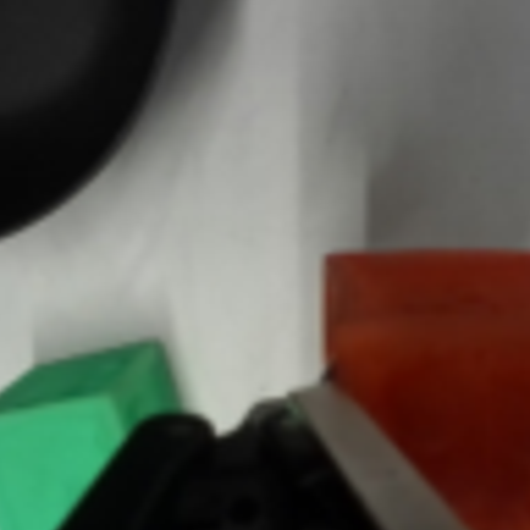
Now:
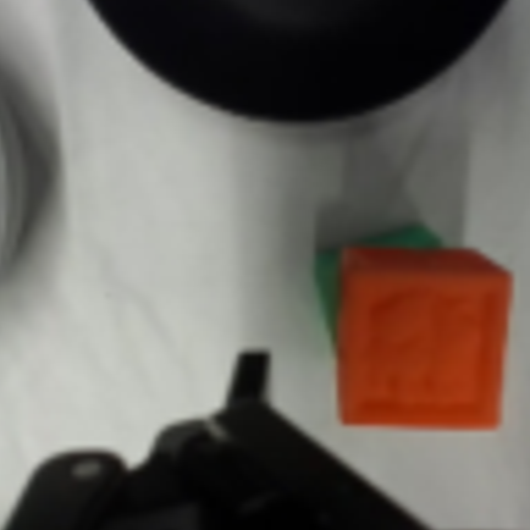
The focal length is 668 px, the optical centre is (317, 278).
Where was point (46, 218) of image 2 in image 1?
out of view
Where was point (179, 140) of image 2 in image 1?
out of view
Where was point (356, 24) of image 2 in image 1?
[55, 102]
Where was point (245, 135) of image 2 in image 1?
out of view
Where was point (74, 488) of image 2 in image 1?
on the gripper
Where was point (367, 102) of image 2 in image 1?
out of view
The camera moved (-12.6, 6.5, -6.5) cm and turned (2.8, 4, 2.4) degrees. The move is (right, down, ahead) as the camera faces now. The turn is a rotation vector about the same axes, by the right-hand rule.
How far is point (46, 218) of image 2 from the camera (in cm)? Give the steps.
In image 1: out of view, so can't triangulate
Estimated depth: about 31.5 cm
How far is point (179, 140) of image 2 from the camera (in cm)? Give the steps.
In image 1: out of view, so can't triangulate
Estimated depth: about 30.7 cm
